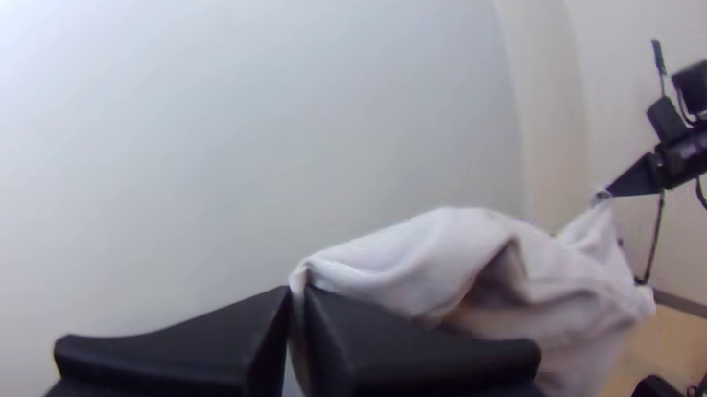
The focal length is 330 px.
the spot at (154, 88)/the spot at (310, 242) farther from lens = spot at (310, 242)
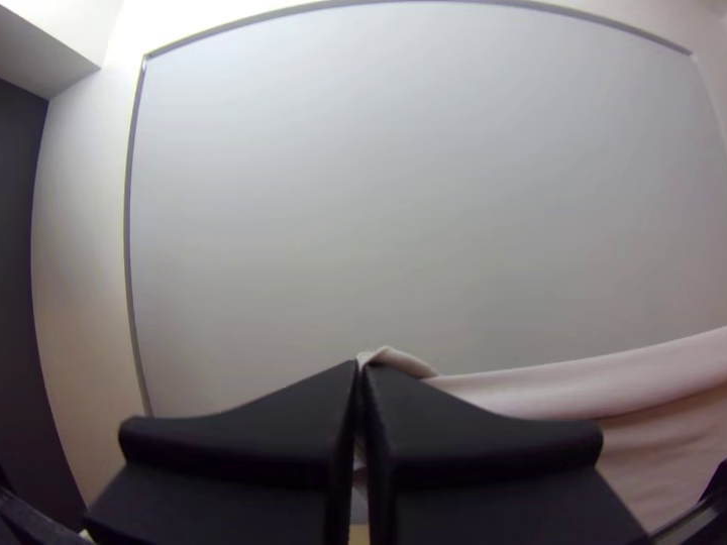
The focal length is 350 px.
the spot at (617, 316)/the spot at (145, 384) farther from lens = spot at (145, 384)
